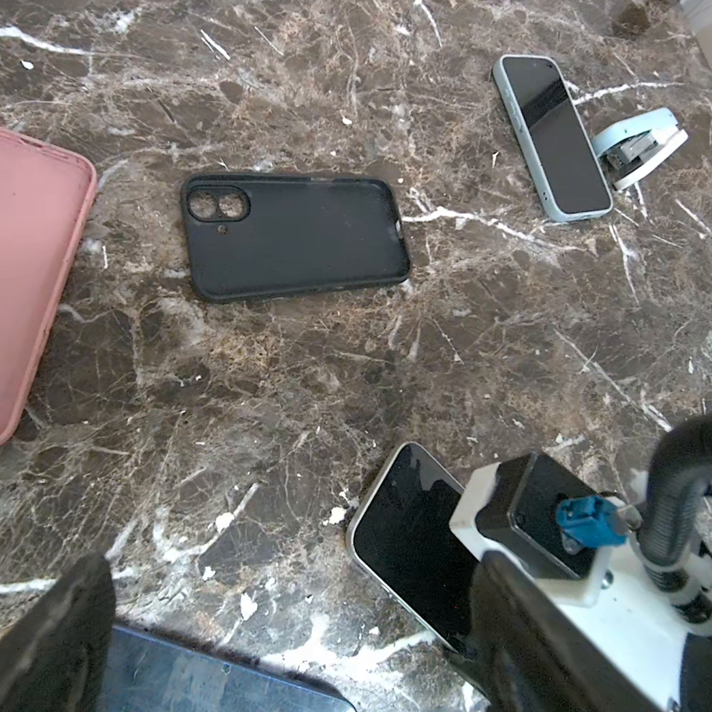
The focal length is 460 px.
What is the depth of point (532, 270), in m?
0.360
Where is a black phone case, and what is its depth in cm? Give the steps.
Location: (316, 236)
Opposite edges: (289, 175), (301, 293)
Size in pixels = √((301 - 289)² + (293 - 175)²) = 119 px
Real size ≈ 7.6 cm
Depth = focal length × real size / size in pixels = 460 × 7.6 / 119 = 29.4 cm
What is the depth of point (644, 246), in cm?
41.7
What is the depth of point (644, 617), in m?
0.170
